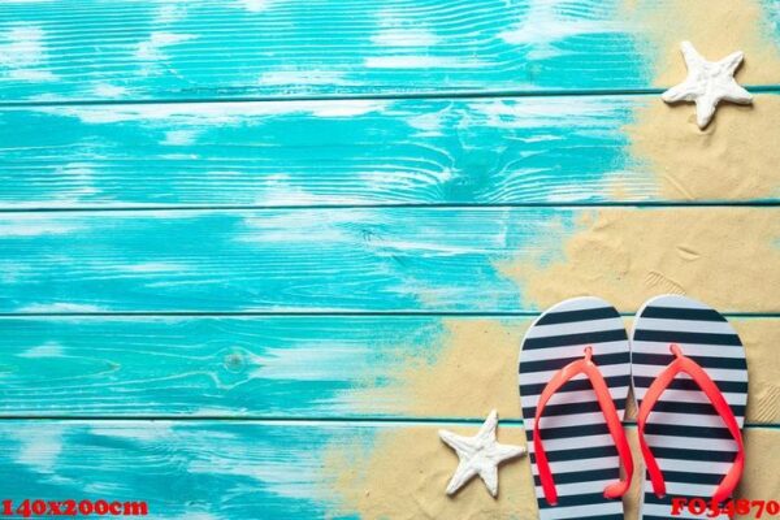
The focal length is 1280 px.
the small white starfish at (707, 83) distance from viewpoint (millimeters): 1097
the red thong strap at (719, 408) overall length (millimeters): 140
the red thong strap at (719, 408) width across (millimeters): 81
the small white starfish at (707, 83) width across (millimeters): 69
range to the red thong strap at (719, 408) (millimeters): 1078
